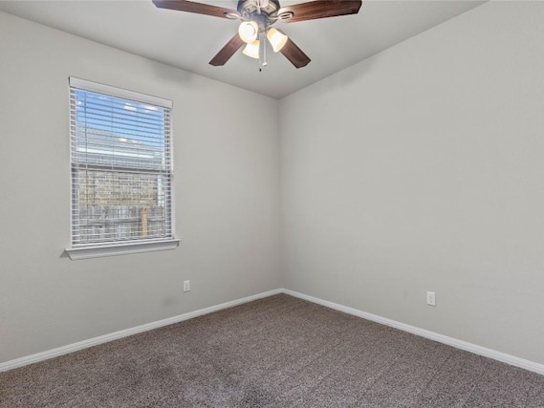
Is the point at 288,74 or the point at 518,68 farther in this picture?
the point at 288,74

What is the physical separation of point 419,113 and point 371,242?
1.27 m

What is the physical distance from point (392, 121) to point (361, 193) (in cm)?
74

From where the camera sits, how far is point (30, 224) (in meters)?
2.24

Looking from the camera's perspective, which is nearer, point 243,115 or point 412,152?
point 412,152

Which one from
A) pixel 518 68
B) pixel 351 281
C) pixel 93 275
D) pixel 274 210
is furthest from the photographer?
pixel 274 210

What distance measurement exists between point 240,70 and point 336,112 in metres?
1.13

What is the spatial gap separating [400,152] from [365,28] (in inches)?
43.1

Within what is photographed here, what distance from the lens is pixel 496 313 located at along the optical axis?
2205 millimetres

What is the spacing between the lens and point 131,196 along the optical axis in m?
2.81

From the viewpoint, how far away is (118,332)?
2650 millimetres

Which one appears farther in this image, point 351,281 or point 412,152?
point 351,281

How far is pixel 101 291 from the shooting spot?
2.57 m

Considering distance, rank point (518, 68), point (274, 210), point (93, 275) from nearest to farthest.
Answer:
point (518, 68), point (93, 275), point (274, 210)

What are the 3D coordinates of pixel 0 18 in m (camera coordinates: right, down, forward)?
(-1.98, -1.36, 2.13)

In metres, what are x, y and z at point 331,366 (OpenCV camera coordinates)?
(0.43, 1.17, 2.15)

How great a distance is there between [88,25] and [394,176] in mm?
2879

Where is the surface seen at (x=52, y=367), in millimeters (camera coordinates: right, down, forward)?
(-1627, 1209, 2167)

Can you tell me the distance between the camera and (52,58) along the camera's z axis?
2.34 m

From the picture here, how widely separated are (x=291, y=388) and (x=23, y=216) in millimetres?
2303

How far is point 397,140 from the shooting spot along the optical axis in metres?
2.75

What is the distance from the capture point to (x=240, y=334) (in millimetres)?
2686

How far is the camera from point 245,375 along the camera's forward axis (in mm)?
2045
